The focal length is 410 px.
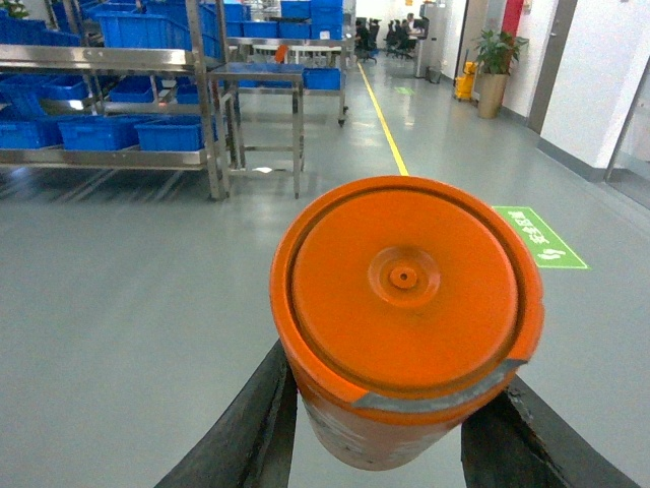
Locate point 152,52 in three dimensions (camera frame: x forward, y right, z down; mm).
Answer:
(1969, -870, -978)

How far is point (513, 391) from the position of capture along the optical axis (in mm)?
76

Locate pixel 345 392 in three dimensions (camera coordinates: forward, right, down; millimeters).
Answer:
(62, 2, 21)

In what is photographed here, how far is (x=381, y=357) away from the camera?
0.063 metres

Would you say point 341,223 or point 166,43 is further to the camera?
point 166,43

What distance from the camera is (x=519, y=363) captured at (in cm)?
6.4

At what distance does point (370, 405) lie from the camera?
0.062m

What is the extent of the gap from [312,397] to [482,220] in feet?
0.144

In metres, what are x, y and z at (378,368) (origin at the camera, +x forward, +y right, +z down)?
(0.062, 0.007, 0.017)

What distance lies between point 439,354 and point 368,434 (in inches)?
0.91

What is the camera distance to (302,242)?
7.2 centimetres

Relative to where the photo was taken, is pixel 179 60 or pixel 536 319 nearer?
pixel 536 319

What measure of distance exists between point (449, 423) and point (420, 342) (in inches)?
0.65

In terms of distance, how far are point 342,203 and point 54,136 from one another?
287.9cm

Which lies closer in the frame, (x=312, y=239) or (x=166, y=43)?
(x=312, y=239)

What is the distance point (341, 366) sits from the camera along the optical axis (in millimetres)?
63

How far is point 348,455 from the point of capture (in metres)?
0.102

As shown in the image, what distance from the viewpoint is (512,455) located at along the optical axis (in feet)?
0.228

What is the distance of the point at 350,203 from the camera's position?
73 millimetres
